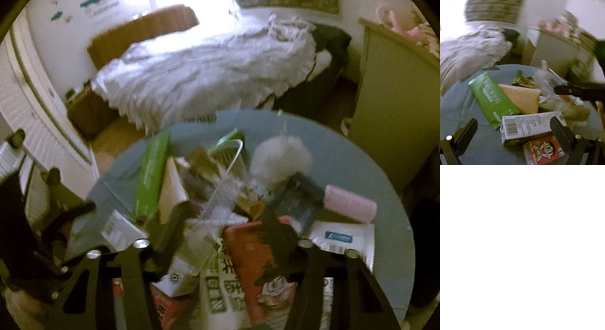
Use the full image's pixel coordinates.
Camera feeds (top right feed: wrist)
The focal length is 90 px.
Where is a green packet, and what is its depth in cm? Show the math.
Pixel: (492, 98)
Opposite edges: (480, 107), (503, 91)
Span in pixels = √((503 − 480)² + (107 − 91)²) = 28 px
True span ≈ 6.0 cm
Depth = focal length × true span / span in pixels = 90 × 6.0 / 28 = 19.3 cm
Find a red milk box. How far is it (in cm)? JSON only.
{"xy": [543, 152], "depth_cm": 11.6}
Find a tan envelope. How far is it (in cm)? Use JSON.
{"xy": [521, 98], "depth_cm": 18.8}
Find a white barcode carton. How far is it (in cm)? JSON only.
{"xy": [530, 126], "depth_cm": 13.2}
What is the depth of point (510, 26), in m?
1.44
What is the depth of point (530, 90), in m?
0.19
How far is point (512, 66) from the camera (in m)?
0.35
